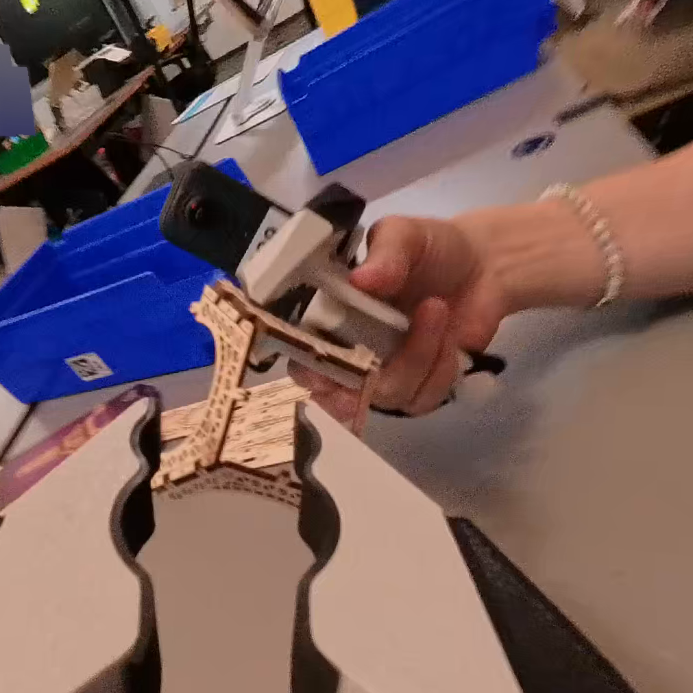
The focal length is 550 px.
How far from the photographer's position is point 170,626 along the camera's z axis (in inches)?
10.75

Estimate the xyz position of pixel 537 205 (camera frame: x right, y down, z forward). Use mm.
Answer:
(92, -67, 340)

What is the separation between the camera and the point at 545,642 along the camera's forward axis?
0.074 metres

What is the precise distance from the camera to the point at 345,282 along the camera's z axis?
8.89 inches

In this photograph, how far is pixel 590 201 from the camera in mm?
343

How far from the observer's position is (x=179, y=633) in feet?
0.879

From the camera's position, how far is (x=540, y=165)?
0.557 metres

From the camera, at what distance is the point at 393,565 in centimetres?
8.3

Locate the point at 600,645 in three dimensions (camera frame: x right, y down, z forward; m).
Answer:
(0.095, 0.116, 0.218)

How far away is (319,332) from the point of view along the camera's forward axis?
0.269 metres
